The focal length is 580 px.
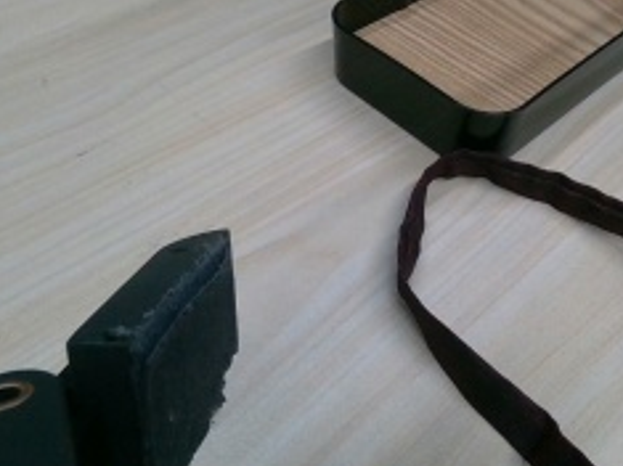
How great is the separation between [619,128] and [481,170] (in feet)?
0.247

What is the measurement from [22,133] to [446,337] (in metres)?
0.189

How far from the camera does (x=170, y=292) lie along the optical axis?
0.259 ft

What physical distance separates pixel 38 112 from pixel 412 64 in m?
0.161

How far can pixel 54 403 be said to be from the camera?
0.222ft

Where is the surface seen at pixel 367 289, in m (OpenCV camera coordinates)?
(0.020, 0.020, 0.198)

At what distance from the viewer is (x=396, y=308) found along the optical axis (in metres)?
0.193

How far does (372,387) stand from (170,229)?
94 millimetres

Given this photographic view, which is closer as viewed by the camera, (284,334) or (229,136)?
(284,334)

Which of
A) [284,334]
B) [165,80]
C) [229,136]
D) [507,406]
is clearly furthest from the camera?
[165,80]

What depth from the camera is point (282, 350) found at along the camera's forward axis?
7.32 inches

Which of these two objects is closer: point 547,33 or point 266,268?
point 266,268

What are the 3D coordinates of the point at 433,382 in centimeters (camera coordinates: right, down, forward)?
(3.8, 4.7, 17.7)

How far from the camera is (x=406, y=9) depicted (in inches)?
11.14

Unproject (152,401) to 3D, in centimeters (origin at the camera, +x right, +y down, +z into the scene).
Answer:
(-1.8, 2.0, 7.1)

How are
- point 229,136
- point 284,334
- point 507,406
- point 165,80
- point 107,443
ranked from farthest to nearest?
point 165,80 > point 229,136 > point 284,334 > point 507,406 > point 107,443

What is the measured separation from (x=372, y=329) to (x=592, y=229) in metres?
0.097

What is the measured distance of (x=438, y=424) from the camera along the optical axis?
169mm

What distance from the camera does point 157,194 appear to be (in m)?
0.227

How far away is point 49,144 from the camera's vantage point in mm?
245

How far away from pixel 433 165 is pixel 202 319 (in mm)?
159

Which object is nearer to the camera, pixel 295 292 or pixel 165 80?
pixel 295 292

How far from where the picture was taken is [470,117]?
0.696 feet
